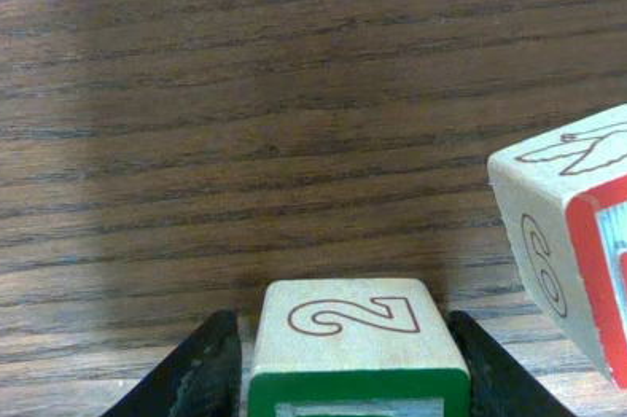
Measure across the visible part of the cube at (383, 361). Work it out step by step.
Physical size ~ 2.8 cm
Edge pixels: (253, 361), (463, 361)
Size in the image = 463 - 253 = 210 px
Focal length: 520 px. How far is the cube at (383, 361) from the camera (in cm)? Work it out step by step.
Depth = focal length * physical size / size in the image = 520 * 2.8 / 210 = 6.9 cm
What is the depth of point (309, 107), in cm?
9.0
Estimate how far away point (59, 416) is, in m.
0.099
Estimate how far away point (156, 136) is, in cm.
9.0
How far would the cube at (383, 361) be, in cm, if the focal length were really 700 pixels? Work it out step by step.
Depth = focal length * physical size / size in the image = 700 * 2.8 / 210 = 9.3 cm
